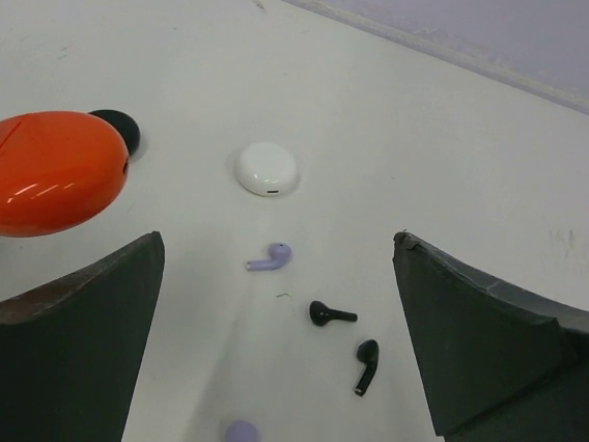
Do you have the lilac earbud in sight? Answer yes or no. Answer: Yes
